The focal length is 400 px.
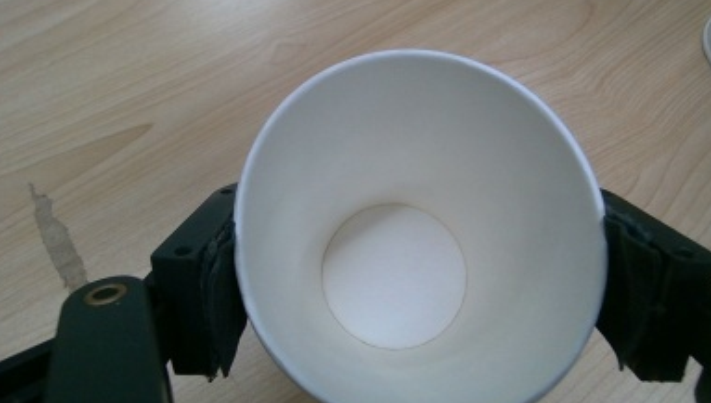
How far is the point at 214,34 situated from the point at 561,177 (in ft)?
0.59

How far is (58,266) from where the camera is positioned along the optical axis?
156 millimetres

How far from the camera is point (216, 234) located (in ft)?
0.25

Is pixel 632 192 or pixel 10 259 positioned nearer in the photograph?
pixel 10 259

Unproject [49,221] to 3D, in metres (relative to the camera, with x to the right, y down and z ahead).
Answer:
(-0.122, 0.008, 0.162)

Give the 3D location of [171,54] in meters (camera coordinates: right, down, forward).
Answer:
(-0.089, -0.071, 0.196)

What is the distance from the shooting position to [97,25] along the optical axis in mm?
199

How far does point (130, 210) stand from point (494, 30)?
7.99 inches

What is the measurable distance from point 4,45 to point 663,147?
0.33 meters

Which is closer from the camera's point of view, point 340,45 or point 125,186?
point 125,186

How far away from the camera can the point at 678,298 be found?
0.214 feet

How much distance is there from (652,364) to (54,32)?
259 mm

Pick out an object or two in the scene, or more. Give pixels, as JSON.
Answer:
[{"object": "cup", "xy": [420, 244]}]

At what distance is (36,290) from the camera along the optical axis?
153 mm

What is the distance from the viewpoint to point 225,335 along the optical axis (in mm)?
77

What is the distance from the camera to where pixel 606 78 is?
0.701 feet

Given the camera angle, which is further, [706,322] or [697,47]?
[697,47]

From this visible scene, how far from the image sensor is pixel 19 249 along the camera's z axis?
0.517 ft
